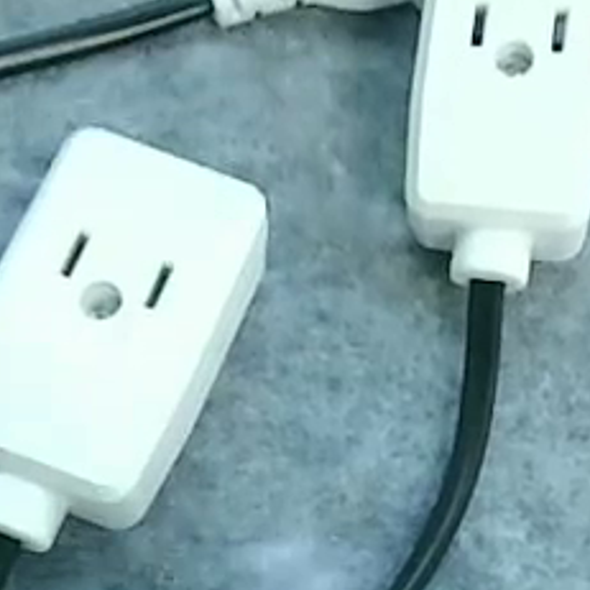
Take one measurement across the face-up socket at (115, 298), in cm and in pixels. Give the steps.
Real span ≈ 5.6 cm
Edges: (9, 532), (179, 158)
Span in pixels = sqrt((179 - 9)^2 + (532 - 158)^2) = 411 px
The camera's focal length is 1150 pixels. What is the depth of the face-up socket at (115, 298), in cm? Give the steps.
Distance from the camera = focal length * real span / span in pixels = 1150 * 5.6 / 411 = 15.7 cm
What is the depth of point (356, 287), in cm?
17.8
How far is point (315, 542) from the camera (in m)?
0.16
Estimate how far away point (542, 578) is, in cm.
16.6
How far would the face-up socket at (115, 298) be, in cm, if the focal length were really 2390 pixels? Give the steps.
Distance from the camera = focal length * real span / span in pixels = 2390 * 5.6 / 411 = 32.6 cm
